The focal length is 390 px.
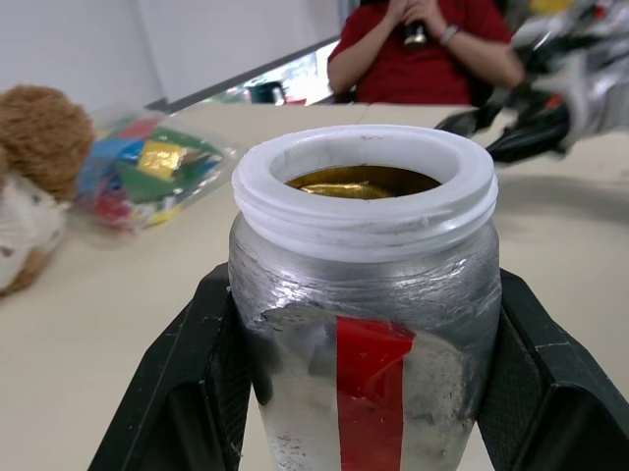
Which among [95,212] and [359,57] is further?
[359,57]

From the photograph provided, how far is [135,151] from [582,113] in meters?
0.393

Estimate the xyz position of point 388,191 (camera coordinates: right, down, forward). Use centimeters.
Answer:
(1.5, -0.9, 7.8)

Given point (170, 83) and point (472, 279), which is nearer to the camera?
point (472, 279)

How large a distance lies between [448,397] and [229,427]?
39 millimetres

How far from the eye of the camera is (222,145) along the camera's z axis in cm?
45.3

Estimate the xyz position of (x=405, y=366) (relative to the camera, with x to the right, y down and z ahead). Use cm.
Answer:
(1.4, 2.1, 6.1)

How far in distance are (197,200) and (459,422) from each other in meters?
0.383

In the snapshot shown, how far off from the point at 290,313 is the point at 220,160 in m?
0.400

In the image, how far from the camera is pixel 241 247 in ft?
0.212

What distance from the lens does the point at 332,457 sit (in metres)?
0.076

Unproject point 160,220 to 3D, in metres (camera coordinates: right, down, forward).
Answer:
(-0.150, -0.016, 0.380)

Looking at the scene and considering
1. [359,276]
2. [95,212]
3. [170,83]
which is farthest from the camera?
[170,83]

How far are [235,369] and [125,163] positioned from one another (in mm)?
366

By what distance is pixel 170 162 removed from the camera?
39.3cm

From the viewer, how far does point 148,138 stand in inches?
16.00

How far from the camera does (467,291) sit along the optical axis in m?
0.060

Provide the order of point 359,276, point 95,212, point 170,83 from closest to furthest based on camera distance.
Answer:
point 359,276
point 95,212
point 170,83

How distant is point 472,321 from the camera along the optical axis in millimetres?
62

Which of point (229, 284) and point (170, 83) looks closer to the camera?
point (229, 284)

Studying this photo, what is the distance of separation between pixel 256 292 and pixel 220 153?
0.401m

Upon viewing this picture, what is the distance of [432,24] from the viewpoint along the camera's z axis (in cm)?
89.7

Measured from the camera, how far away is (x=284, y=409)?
74 millimetres
